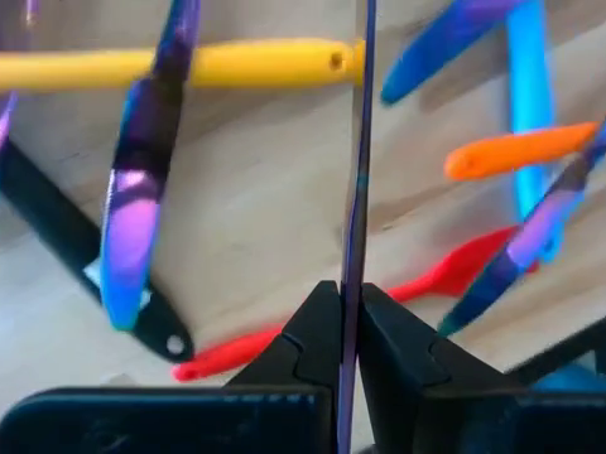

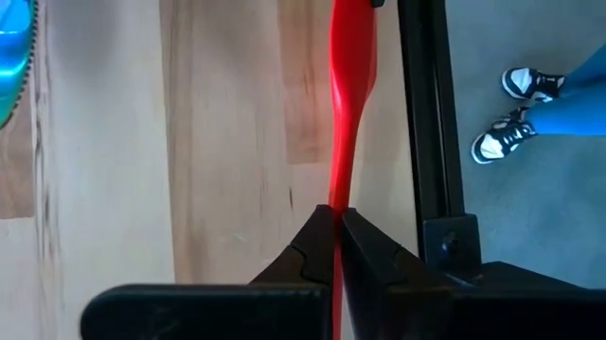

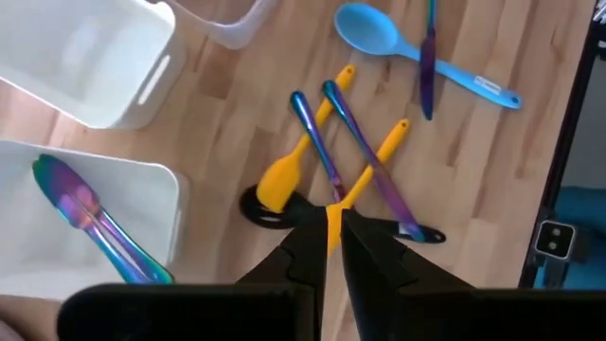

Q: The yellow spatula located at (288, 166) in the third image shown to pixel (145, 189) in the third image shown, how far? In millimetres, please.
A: 170 millimeters.
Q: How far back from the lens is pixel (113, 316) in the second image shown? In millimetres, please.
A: 35 millimeters.
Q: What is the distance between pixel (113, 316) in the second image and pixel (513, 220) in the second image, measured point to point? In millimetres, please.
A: 1107 millimeters.
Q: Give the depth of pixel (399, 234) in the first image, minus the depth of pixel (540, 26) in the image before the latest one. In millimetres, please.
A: -728 millimeters.
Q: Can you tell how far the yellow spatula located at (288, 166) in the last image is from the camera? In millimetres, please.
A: 369 millimeters.
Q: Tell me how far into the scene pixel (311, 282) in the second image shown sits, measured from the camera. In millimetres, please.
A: 59 millimeters.
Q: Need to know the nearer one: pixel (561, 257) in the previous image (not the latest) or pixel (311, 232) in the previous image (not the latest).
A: Pixel (311, 232) in the previous image (not the latest).
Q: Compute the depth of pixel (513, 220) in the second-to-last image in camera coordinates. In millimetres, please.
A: 920 millimeters.
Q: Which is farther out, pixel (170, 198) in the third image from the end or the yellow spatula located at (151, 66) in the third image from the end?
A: Pixel (170, 198) in the third image from the end.
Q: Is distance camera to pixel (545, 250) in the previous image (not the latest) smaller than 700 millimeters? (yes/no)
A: No.
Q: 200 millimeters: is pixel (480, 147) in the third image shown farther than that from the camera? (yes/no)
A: Yes.
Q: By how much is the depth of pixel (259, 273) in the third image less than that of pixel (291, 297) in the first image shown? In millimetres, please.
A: 151 millimeters.
